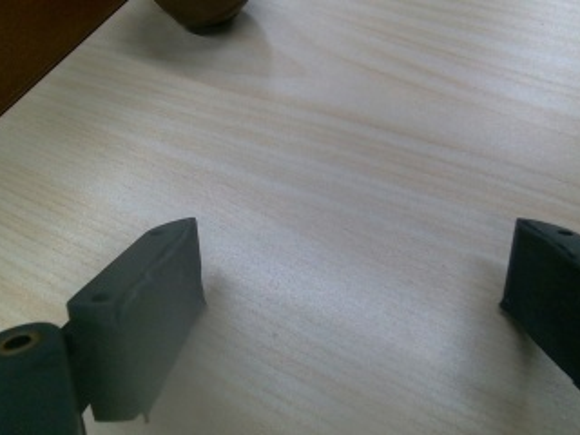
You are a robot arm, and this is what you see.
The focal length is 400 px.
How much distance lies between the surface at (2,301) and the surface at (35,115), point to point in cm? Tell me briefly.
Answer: Somewhere around 6.9 cm.
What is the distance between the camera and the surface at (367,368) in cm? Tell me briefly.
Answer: Looks like 9.8 cm.
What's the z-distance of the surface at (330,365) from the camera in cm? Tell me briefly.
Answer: It's roughly 10.0 cm from the lens.
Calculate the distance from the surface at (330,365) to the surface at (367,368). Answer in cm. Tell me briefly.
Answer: It comes to 0.9 cm.
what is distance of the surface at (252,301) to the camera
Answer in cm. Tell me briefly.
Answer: I'd estimate 10.9 cm.
